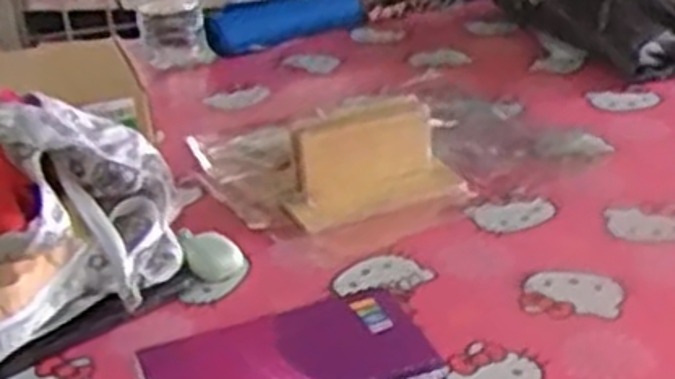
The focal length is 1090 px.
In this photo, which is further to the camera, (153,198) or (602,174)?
(602,174)

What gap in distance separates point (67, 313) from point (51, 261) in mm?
40

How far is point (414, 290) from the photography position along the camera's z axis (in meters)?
0.84

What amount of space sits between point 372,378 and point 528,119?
71.6 centimetres

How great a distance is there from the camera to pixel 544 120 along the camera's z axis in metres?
1.16

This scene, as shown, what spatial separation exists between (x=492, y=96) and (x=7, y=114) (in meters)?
0.53

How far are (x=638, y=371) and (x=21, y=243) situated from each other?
45.4 centimetres

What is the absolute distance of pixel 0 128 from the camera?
868 millimetres

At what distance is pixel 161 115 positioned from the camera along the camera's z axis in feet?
4.38

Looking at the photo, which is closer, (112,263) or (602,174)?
(112,263)

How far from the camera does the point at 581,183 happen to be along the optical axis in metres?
1.01

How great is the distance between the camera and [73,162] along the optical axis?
2.828 feet

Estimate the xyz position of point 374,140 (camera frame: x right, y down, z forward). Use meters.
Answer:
(0.034, -0.044, 0.981)

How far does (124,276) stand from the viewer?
87.8cm

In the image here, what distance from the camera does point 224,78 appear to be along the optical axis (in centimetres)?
134.4

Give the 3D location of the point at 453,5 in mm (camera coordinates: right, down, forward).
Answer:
(166, -261, 1563)

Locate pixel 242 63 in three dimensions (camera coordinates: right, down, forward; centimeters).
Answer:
(-11.2, -15.1, 135.7)

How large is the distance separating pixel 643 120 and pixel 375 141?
1.095 feet

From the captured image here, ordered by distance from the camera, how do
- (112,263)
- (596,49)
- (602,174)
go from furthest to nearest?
(596,49), (602,174), (112,263)

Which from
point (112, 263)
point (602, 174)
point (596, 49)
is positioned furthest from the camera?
point (596, 49)

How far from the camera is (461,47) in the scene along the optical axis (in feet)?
4.55

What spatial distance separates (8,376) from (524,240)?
0.42m
